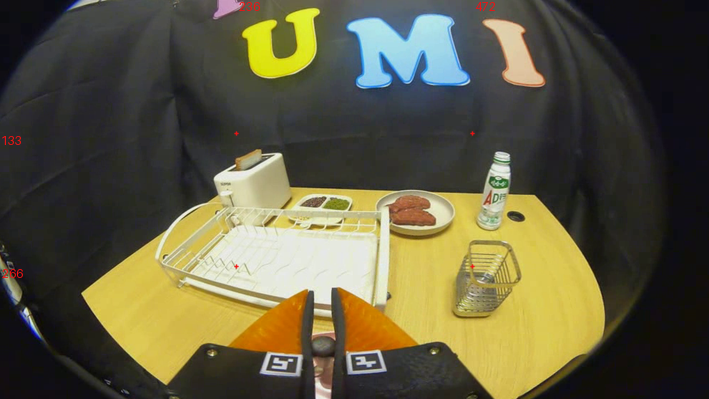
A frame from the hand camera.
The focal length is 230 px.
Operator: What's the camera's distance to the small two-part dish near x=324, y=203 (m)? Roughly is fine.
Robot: 0.63 m
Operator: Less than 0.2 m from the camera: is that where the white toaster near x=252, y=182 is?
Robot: no
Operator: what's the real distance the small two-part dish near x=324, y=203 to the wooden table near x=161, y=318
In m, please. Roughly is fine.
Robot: 0.51 m
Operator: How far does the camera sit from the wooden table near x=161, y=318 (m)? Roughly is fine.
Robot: 0.25 m
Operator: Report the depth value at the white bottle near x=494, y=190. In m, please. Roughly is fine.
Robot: 0.43 m
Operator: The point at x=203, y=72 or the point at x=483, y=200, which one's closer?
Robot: the point at x=483, y=200
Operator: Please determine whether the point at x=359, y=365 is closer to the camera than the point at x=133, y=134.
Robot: yes
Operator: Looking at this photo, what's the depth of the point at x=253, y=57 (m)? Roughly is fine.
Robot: 0.61 m
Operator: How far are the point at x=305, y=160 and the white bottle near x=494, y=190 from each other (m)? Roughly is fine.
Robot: 0.58 m
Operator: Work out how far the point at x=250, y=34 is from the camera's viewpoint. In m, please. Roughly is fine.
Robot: 0.56 m
